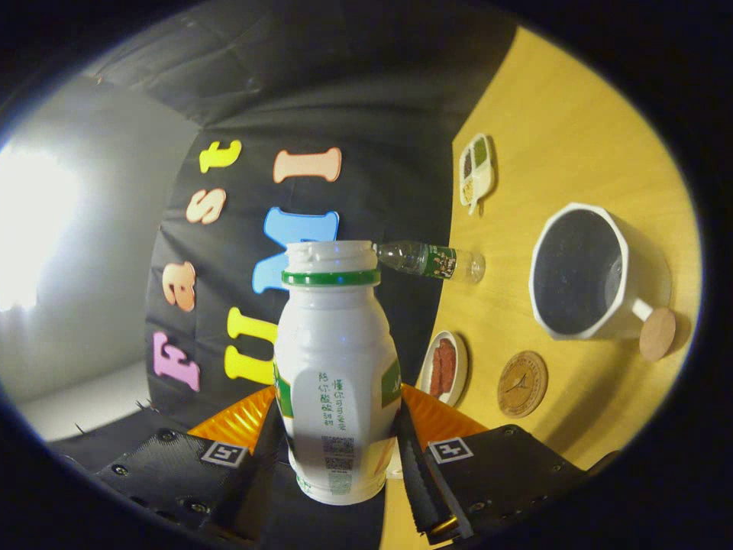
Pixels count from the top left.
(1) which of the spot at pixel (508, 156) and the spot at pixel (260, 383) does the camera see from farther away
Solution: the spot at pixel (260, 383)
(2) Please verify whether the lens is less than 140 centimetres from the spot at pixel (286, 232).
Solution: yes
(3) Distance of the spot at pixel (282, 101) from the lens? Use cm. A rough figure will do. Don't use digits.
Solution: seventy centimetres
